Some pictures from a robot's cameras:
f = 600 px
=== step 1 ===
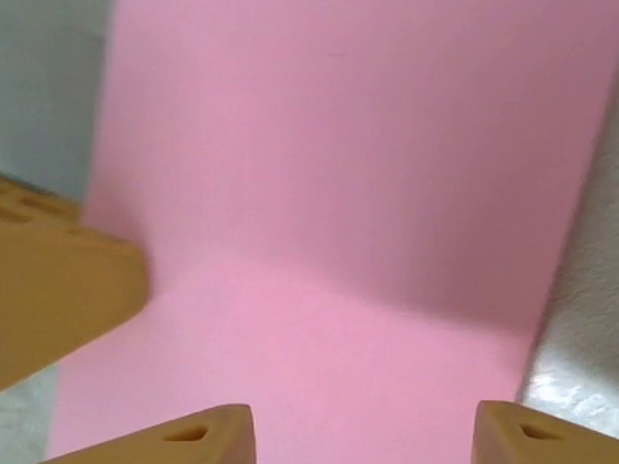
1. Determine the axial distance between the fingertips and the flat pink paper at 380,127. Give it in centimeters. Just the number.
4.4
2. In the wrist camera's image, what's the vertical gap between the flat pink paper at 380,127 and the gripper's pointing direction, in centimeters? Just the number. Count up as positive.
3.5
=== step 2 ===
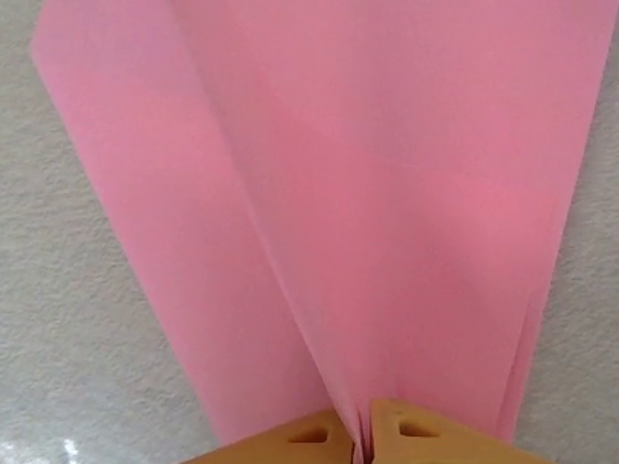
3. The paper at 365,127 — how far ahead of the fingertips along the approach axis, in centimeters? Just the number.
2.8
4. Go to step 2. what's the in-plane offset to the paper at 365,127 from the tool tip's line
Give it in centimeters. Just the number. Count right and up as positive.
(0.0, 4.0)
